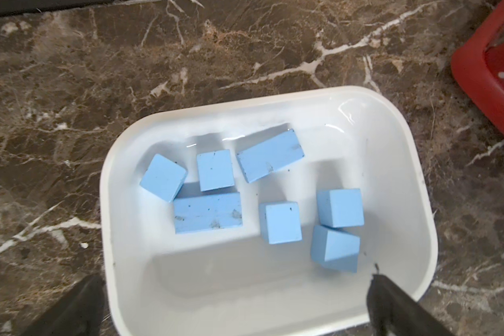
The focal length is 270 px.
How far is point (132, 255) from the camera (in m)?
0.216
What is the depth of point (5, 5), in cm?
28.1
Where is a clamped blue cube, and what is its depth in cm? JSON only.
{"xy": [341, 207], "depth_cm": 23.6}
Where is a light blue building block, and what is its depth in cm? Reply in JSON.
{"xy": [335, 245], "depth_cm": 23.0}
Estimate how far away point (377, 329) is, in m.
0.090
